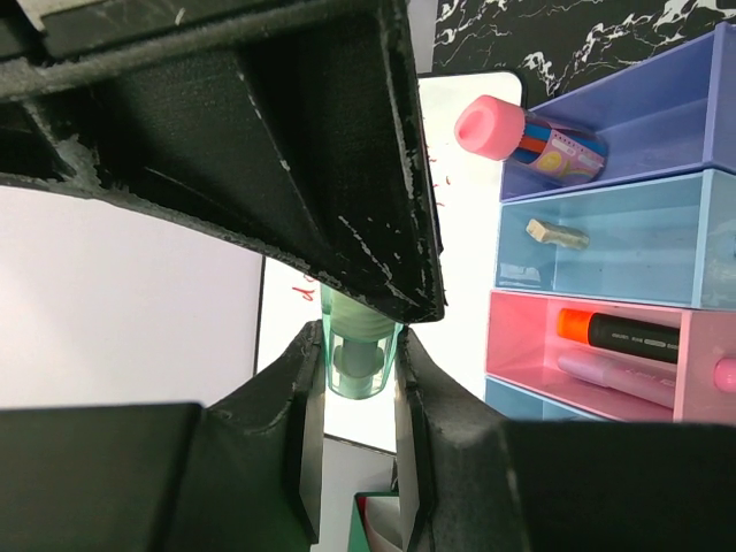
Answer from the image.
what depth is the spot at x=78, y=97 at
I need it in mm. Roughly is fine. Return JSON.

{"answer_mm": 72}

Which is closer to the camera if you compare the spot at x=83, y=305 and the spot at x=261, y=186? Return JSON.

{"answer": "spot at x=261, y=186"}

Not the pixel distance, the real one: how far is the spot at x=261, y=186 from the spot at x=604, y=58, in mm? Roughly is fine. Return JSON.

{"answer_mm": 410}

How far is it from the spot at x=146, y=73 over to the spot at x=83, y=305, in mm? Roughly is fine. Return JSON.

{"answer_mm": 508}

So how far away from us is the spot at x=442, y=533 in this picture, in mm? Roughly is fine. Return JSON.

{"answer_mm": 63}

